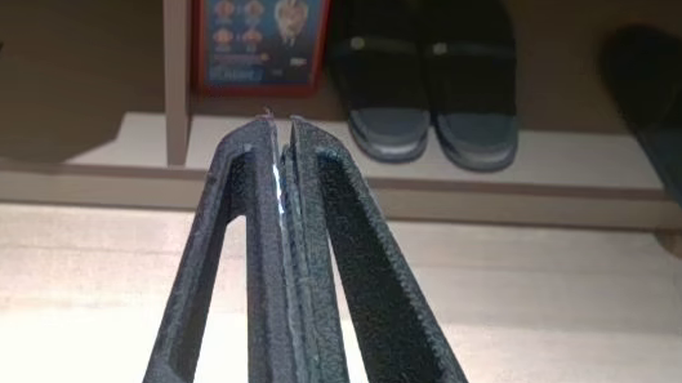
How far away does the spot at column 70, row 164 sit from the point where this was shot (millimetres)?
834
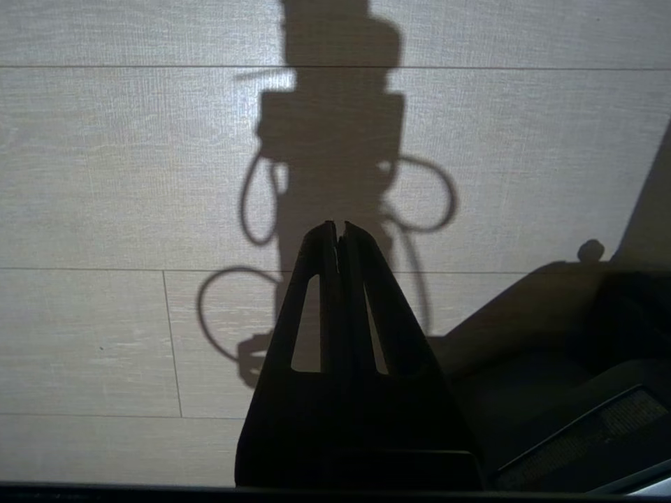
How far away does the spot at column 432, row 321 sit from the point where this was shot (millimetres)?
505
